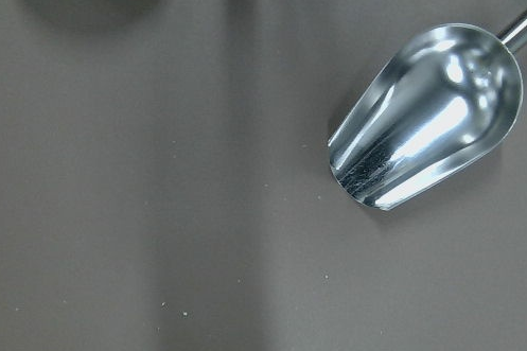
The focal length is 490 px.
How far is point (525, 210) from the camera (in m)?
0.383
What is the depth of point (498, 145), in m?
0.383
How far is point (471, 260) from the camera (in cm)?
38.6
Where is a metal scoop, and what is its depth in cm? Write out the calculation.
Position in the image: (442, 103)
Endpoints: (433, 29), (518, 113)
Size in pixels = √((518 − 433)² + (113 − 29)²) = 120 px
Real size ≈ 8.4 cm
Distance from the camera = focal length × real size / size in pixels = 490 × 8.4 / 120 = 34.3 cm
